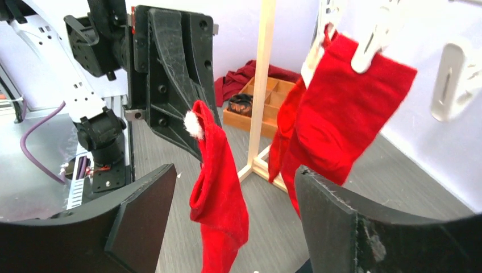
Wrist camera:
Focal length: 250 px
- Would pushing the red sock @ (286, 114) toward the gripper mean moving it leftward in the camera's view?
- yes
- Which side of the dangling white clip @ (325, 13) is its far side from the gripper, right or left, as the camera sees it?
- right
